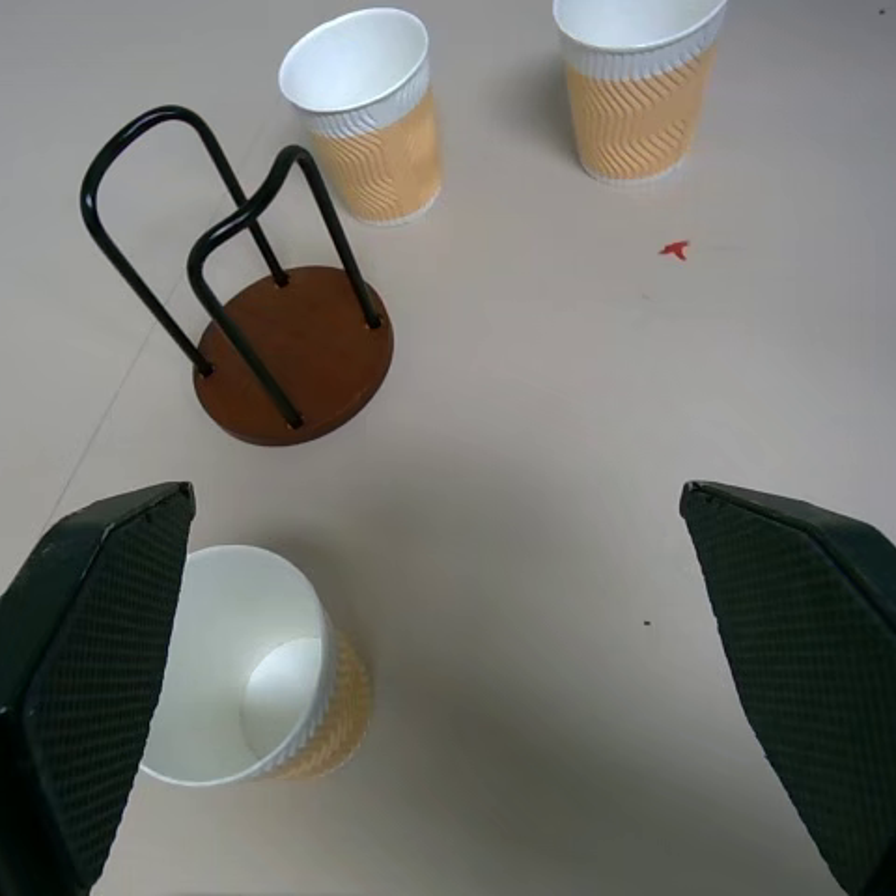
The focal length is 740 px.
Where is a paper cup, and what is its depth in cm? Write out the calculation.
Pixel: (355, 73)
Endpoints: (306, 125), (434, 110)
Size in pixels = sqrt((434 - 306)**2 + (125 - 110)**2) = 129 px
Physical size ~ 6.5 cm
Depth = focal length * physical size / size in pixels = 740 * 6.5 / 129 = 37.3 cm
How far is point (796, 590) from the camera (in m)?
0.078
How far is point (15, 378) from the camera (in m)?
0.435
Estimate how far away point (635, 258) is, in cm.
34.8
